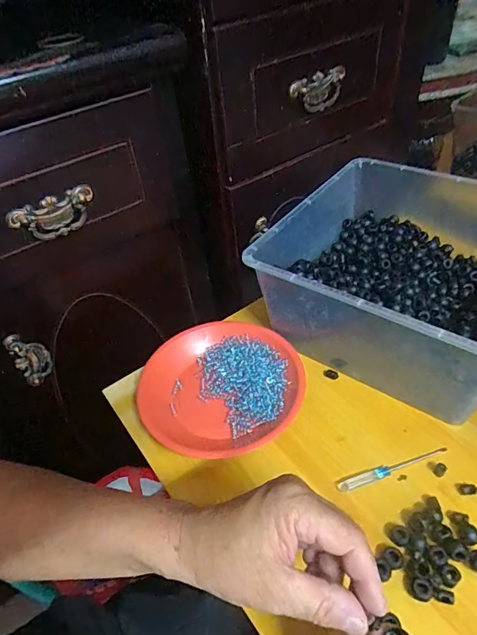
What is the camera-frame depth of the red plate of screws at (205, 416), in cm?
52.5
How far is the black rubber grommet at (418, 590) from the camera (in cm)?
35.8
